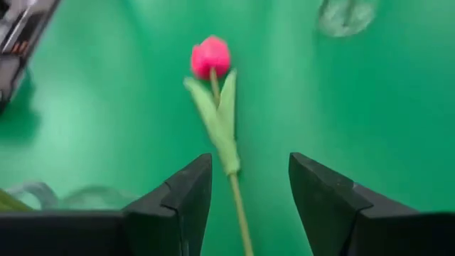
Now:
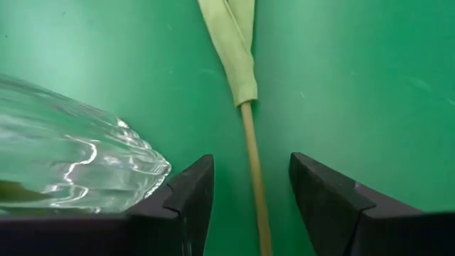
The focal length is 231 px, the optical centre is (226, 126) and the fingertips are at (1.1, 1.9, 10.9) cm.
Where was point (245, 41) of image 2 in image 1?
[230, 133]
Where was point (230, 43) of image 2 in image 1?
[222, 137]
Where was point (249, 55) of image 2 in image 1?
[233, 141]
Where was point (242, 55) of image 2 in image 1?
[229, 143]
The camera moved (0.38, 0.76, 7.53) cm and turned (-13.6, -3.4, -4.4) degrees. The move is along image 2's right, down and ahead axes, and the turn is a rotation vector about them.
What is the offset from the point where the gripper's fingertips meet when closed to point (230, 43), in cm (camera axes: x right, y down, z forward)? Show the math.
Same point in image 1: (222, 137)
Lens distortion: small
With the camera's turn undone = (222, 137) rotated by (13.6, 3.4, 4.4) degrees = (237, 82)
Parallax in y = 82 − 43 = 39 px
Pixels from centre = 82 − 126 = -44 px
Depth = (focal length × move down − pixels from centre × move ahead) / parallax = (231 × 0.76 − (-44) × 7.53) / 39 = (175.56 − (-331.32)) / 39 = 506.88 / 39 = 13.0 cm
Right of the camera = (x − centre x) × depth / focal length = (230 − 226) × 13.0 / 231 = 0.2 cm
Down from the camera = (y − centre y) × depth / focal length = (43 − 126) × 13.0 / 231 = -4.7 cm
From the fingertips = (right, down, depth) − fingertips = (0.2, -4.7, 13.0) − (1.1, 1.9, 10.9) = (-0.9, -6.6, 2.1) cm
Between the fingers? no
